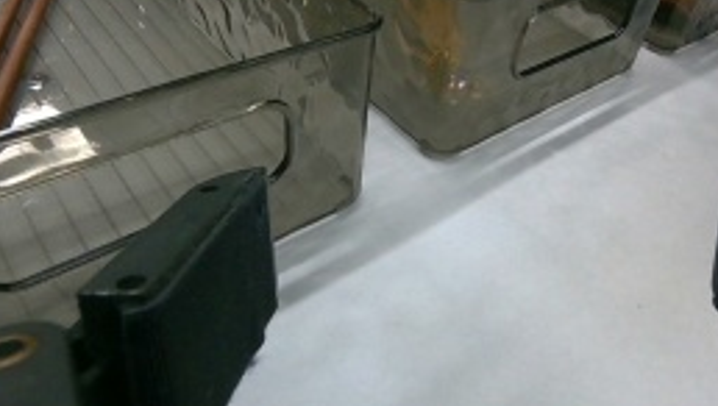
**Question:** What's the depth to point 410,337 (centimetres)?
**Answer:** 19.3 centimetres

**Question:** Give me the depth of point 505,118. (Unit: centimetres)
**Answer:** 25.8 centimetres

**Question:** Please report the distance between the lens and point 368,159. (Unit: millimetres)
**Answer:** 250 millimetres

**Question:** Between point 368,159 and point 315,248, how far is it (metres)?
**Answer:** 0.051 metres

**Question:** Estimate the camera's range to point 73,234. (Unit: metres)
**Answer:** 0.208 metres

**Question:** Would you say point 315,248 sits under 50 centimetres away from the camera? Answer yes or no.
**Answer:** yes

